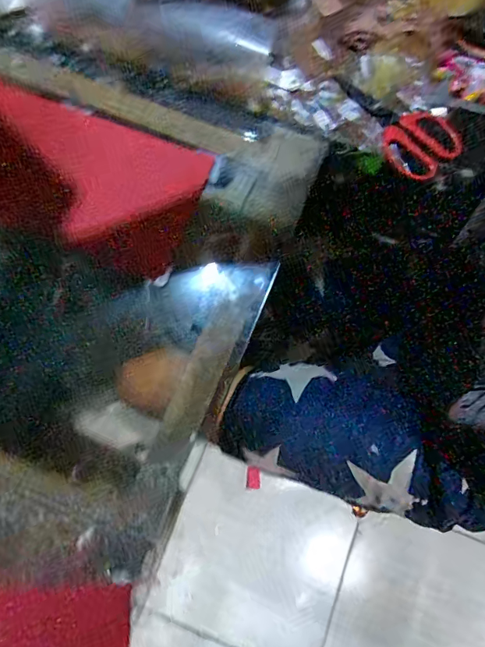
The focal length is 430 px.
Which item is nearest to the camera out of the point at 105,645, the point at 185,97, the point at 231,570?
the point at 105,645

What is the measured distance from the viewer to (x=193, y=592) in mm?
844

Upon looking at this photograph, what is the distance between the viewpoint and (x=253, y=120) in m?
0.529

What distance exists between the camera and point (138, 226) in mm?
505

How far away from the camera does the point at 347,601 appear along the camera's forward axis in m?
0.898

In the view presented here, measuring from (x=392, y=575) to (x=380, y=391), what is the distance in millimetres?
671

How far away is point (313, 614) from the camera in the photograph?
0.869 m

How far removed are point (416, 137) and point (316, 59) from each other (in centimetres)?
16.0

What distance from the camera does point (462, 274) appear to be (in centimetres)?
50.1

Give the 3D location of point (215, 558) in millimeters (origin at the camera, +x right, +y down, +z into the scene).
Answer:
(-55, 477, 877)

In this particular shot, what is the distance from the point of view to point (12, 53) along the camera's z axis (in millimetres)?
498

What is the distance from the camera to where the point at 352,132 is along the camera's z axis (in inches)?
20.77

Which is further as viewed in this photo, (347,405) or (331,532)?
(331,532)

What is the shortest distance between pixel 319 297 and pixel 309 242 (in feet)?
0.231

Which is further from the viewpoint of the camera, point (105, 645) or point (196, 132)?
point (196, 132)

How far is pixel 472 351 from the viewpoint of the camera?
1.534ft

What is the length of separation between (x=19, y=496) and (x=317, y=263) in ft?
1.337

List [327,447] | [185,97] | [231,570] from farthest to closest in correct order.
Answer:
[231,570]
[185,97]
[327,447]

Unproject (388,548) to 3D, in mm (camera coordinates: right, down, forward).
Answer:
(319, 491, 945)

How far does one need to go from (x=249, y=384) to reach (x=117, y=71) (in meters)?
0.406

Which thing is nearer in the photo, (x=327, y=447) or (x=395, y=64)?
(x=327, y=447)

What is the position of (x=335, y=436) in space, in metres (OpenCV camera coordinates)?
(0.103, 0.124, 0.477)

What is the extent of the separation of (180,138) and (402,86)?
11.43 inches
